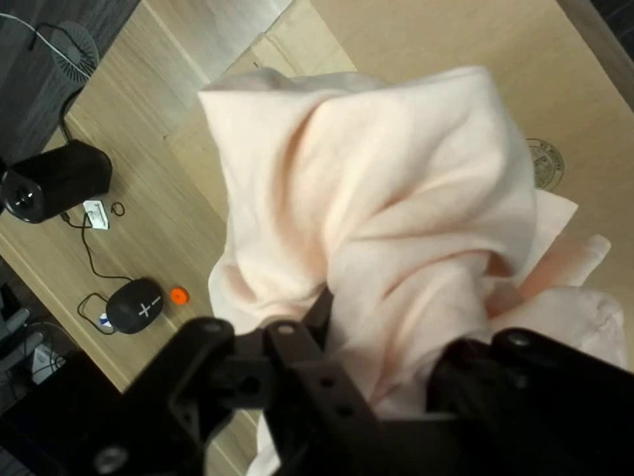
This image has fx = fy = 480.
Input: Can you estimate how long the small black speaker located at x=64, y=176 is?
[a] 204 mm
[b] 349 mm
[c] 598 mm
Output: [a] 204 mm
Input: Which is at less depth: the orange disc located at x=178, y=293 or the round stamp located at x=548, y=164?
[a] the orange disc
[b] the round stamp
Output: [b] the round stamp
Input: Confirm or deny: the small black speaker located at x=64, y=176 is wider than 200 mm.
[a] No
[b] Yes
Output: [a] No
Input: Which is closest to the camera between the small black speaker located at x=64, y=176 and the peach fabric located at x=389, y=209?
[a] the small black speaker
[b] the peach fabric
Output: [b] the peach fabric
